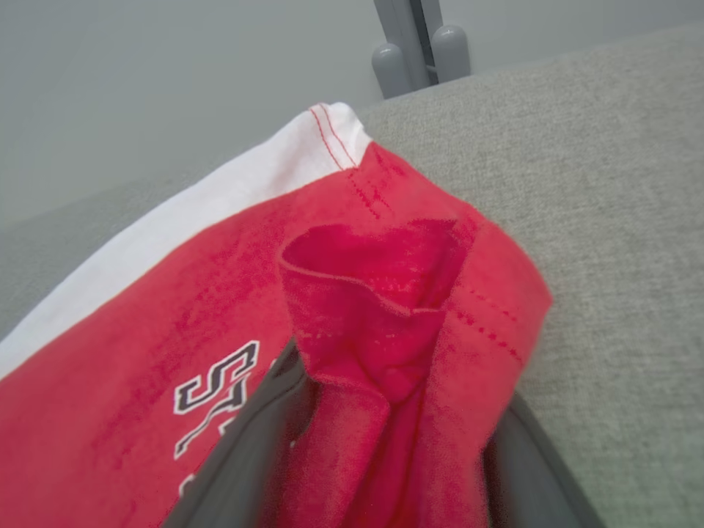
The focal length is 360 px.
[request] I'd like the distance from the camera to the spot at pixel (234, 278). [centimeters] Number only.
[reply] 11.6
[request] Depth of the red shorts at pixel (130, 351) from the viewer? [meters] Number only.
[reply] 0.111
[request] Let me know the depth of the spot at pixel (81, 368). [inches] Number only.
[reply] 4.4
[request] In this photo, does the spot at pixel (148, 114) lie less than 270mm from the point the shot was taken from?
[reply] No
